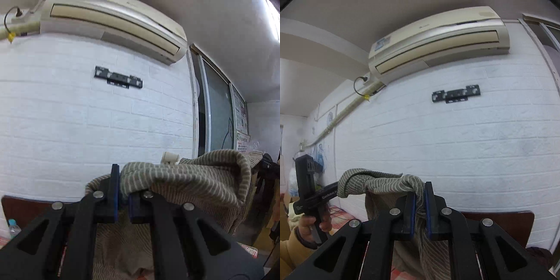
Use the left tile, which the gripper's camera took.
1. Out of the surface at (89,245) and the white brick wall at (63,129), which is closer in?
surface at (89,245)
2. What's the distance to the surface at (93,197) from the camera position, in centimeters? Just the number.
7.8
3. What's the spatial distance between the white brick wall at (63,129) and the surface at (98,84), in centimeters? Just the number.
24.5
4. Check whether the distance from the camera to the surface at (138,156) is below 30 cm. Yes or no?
No
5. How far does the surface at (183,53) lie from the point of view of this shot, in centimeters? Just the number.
64.6
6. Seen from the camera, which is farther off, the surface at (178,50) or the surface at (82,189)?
surface at (178,50)
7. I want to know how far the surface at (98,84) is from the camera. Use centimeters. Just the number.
51.9
